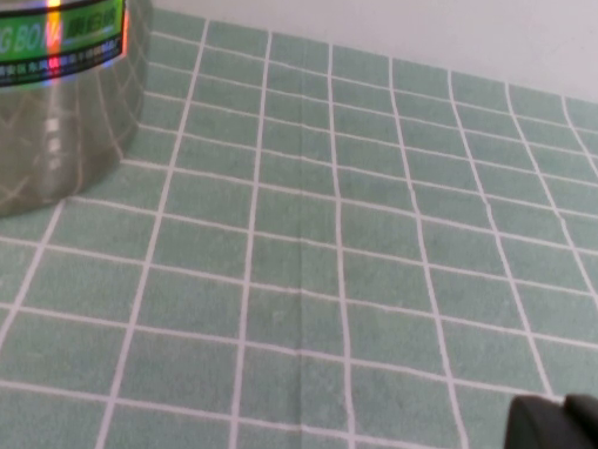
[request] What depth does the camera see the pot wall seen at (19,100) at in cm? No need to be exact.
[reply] ~29cm
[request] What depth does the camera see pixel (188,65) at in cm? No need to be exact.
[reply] ~48cm
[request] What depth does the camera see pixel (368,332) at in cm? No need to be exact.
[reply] ~33cm
